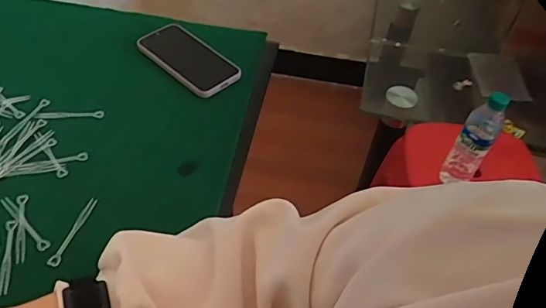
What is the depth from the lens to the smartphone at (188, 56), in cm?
72.0
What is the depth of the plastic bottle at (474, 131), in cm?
91.4
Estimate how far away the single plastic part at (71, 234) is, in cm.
52.6
